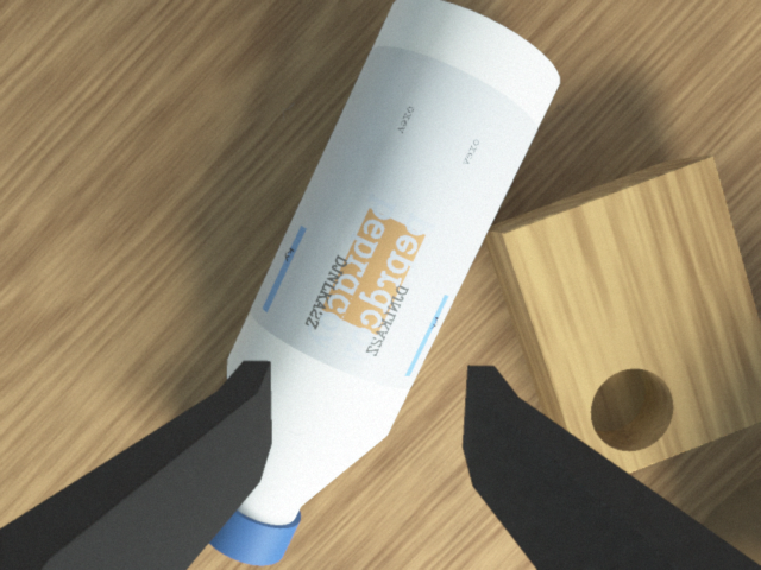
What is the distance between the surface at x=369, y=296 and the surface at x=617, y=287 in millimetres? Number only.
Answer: 86
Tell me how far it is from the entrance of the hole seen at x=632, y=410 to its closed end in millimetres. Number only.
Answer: 19
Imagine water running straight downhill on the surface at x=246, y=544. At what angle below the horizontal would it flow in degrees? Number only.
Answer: 4
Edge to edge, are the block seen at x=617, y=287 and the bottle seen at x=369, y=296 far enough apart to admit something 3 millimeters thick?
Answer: Yes
